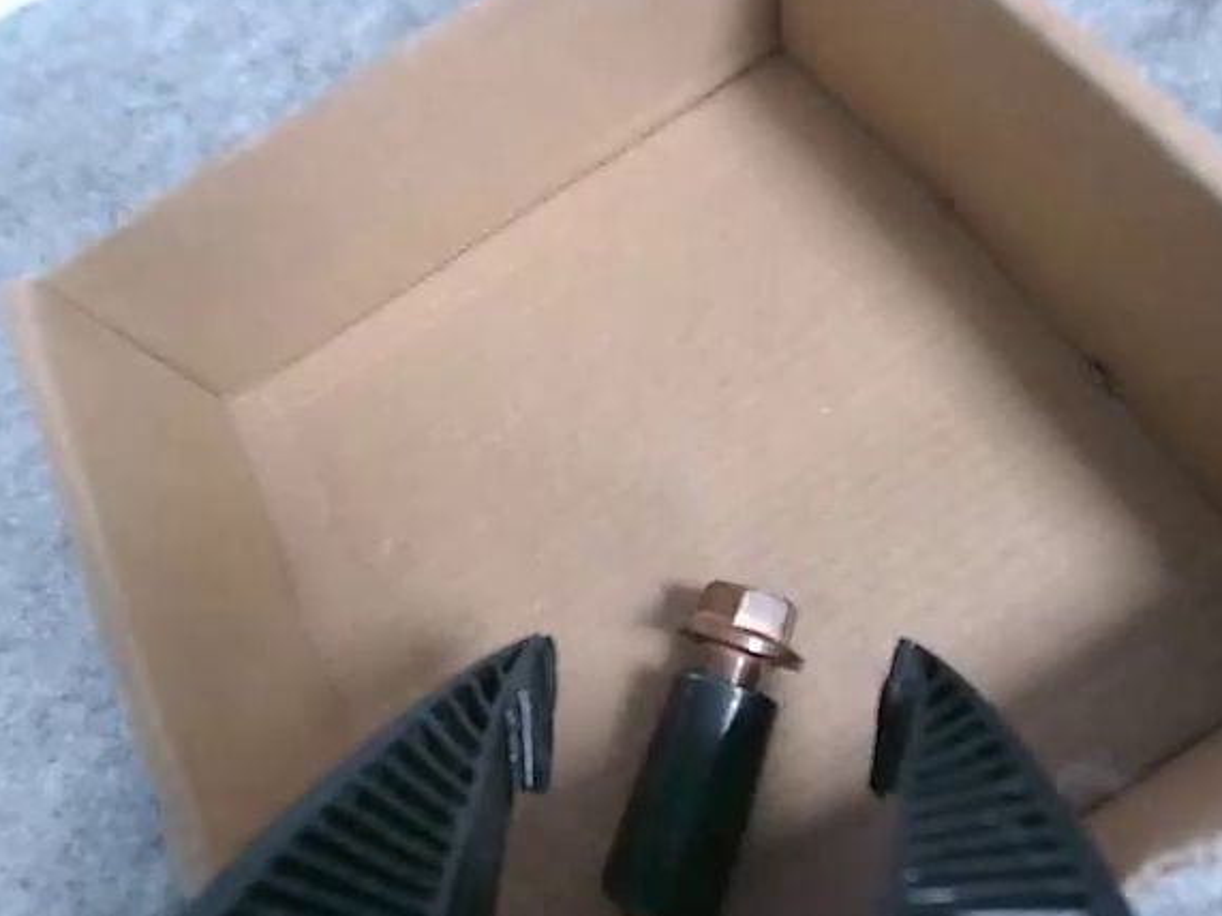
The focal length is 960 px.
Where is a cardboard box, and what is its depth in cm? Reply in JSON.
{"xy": [822, 287], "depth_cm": 18.5}
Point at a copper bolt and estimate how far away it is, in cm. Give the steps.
Position in the image: (743, 626)
Opposite edges: (690, 617), (795, 653)
Apparent size = √((795 - 690)² + (653 - 617)²) = 111 px
True size ≈ 1.7 cm
Distance from the camera = focal length · true size / apparent size = 960 · 1.7 / 111 = 14.7 cm
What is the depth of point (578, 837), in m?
0.160
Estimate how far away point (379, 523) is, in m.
0.189
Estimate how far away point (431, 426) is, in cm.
19.4
